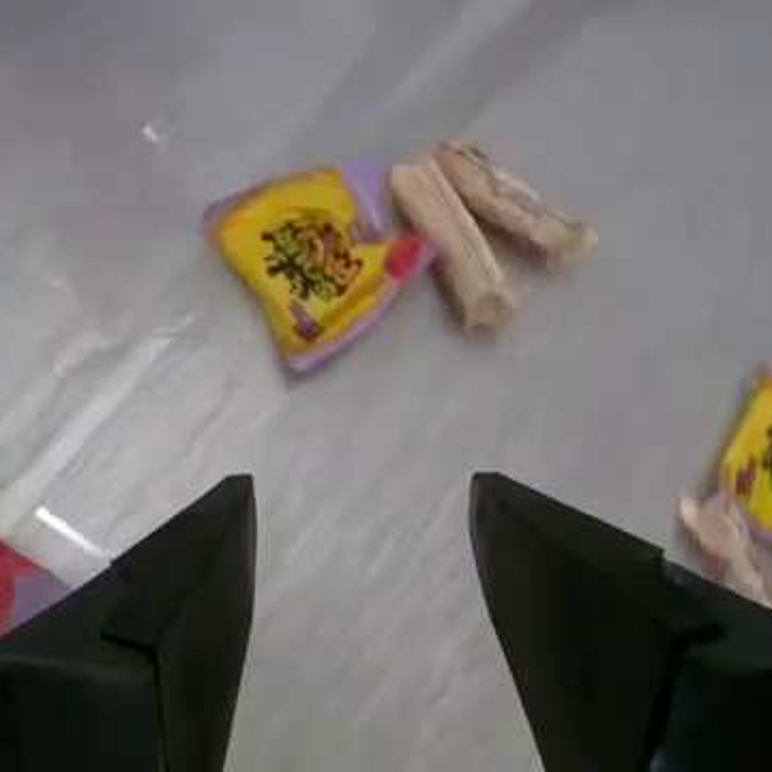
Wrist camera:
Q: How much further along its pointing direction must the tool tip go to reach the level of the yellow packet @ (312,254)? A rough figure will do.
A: 17 centimeters
